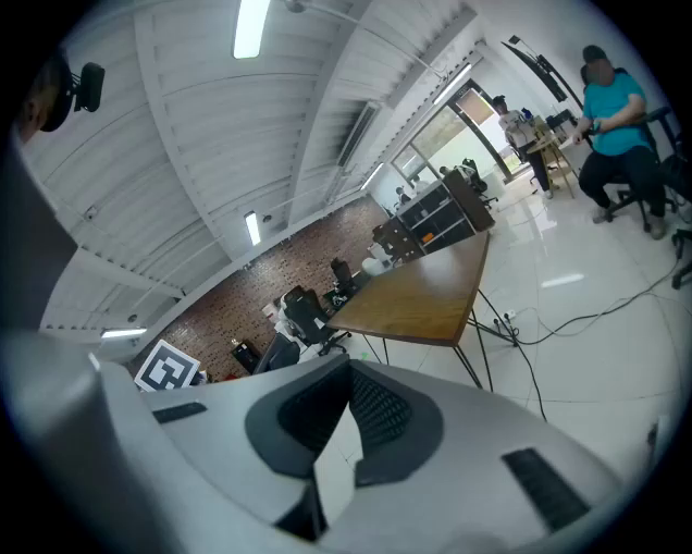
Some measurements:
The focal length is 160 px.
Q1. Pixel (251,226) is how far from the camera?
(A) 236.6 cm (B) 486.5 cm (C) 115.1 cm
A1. A

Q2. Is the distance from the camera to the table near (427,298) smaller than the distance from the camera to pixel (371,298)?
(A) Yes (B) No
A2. A

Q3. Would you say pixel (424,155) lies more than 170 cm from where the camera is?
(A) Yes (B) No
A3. A

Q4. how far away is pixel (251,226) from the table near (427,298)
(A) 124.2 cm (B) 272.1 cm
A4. B

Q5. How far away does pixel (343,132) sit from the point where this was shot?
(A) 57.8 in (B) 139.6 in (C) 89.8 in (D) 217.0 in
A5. C

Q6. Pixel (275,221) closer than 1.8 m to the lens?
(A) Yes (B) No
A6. B

